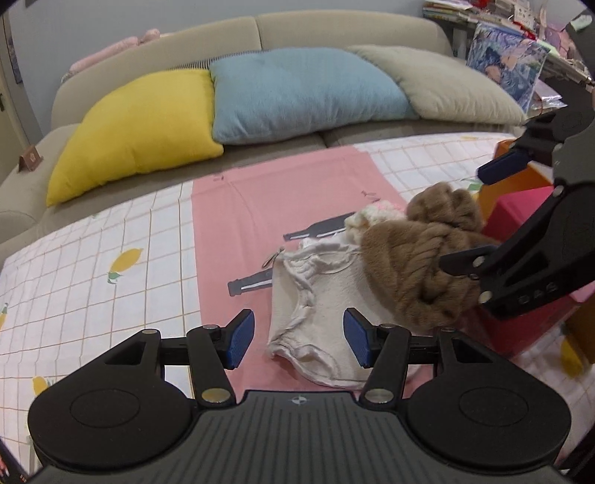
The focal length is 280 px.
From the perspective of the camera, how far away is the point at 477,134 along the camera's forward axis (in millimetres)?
512

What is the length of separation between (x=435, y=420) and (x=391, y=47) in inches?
37.09

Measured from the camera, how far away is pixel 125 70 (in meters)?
0.792

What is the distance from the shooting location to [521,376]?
0.175ft

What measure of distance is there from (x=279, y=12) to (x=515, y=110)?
3.419ft

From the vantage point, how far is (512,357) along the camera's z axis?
0.651ft

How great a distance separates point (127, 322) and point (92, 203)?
13.32 inches

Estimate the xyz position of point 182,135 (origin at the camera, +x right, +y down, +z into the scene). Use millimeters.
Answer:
(-207, -201, 433)

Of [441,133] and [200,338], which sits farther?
[441,133]

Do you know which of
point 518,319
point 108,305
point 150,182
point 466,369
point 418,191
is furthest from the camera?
point 150,182

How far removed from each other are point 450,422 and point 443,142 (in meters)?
0.545

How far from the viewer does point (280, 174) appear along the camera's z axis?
16.68 inches

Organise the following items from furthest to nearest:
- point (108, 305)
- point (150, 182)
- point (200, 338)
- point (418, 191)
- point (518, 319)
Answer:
1. point (150, 182)
2. point (418, 191)
3. point (108, 305)
4. point (518, 319)
5. point (200, 338)

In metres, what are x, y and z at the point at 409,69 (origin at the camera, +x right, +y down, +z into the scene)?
(0.266, -0.434, 0.531)

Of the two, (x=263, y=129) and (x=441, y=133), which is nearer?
(x=263, y=129)

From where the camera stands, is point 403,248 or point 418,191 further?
point 418,191

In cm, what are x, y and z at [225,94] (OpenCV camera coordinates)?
(-14.5, -30.5, 47.7)

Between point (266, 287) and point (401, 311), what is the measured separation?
0.464 ft

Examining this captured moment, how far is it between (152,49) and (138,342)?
1223 mm

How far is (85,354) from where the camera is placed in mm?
239

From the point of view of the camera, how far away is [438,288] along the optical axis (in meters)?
0.202

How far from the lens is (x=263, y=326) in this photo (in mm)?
262

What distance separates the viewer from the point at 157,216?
0.384 metres
